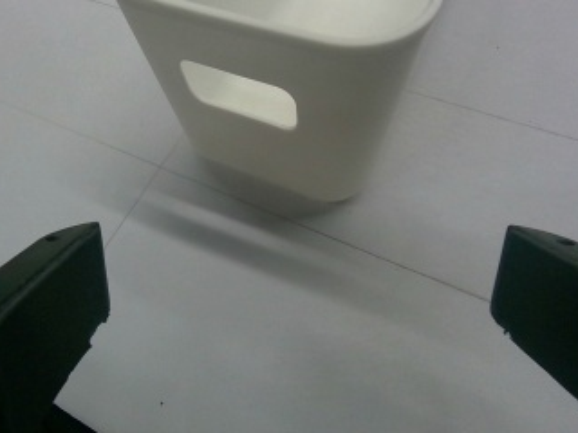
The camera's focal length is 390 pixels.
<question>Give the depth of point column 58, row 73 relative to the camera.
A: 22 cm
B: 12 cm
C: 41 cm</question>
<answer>A</answer>
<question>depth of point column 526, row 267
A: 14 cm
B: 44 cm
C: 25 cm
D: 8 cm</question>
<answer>D</answer>
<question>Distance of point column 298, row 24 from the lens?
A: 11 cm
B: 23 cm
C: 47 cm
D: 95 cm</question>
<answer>B</answer>
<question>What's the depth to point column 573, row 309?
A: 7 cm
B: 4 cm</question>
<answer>A</answer>
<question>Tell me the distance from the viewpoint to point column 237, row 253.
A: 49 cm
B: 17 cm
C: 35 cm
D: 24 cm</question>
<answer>B</answer>
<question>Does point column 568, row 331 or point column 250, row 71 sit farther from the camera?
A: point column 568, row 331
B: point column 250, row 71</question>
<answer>B</answer>
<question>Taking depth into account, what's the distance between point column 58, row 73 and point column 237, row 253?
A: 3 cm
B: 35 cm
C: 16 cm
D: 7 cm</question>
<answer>C</answer>
